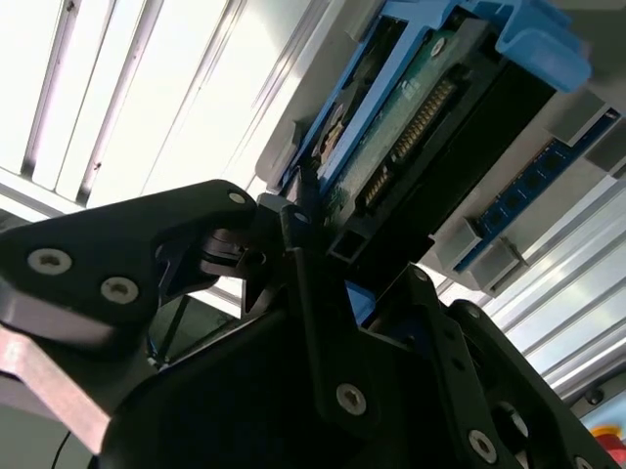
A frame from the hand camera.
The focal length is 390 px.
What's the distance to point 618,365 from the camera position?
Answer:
About 36.8 centimeters
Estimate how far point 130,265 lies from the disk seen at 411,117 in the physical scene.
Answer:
About 7.6 centimeters
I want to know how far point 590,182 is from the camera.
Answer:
About 26.3 centimeters
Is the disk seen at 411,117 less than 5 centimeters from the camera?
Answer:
No
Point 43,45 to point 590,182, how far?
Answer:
About 36.4 centimeters
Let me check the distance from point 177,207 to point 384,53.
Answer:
About 11.3 centimeters
